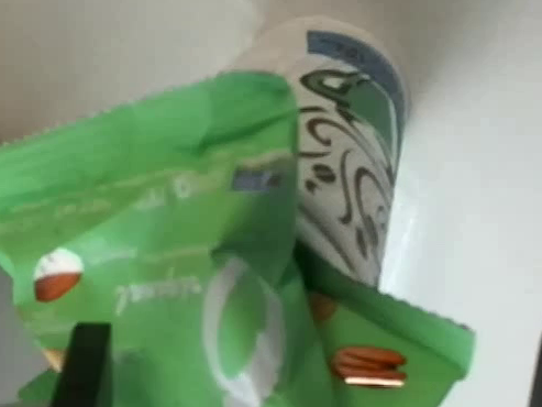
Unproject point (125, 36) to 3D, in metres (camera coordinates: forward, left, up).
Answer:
(0.309, 0.056, 0.063)

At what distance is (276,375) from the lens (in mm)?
148

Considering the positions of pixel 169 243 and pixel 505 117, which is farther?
pixel 505 117

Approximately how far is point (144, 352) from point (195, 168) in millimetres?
38

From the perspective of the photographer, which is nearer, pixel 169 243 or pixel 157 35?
pixel 169 243

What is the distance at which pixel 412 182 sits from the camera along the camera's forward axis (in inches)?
12.10

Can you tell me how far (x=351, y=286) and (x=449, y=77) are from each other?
5.24 inches

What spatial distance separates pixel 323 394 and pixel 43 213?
71mm

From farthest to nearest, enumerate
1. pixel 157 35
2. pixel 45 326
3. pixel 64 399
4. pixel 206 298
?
pixel 157 35 → pixel 45 326 → pixel 206 298 → pixel 64 399

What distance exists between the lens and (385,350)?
0.554ft

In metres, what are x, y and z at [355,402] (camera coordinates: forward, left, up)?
(0.165, -0.017, -0.041)

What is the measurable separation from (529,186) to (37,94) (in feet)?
0.643

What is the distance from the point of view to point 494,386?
0.351 m

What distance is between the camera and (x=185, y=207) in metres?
0.151

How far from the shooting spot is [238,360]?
148mm

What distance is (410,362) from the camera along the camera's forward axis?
167 millimetres

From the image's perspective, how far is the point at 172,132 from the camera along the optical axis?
15.8 centimetres

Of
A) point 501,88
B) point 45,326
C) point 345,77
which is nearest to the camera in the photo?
point 45,326

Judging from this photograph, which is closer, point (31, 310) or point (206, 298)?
point (206, 298)

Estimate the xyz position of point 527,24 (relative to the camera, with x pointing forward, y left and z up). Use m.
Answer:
(0.266, -0.077, 0.054)

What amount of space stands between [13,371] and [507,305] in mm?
203

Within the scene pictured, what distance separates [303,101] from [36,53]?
0.153 metres

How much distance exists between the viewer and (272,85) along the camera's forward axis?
0.149 m
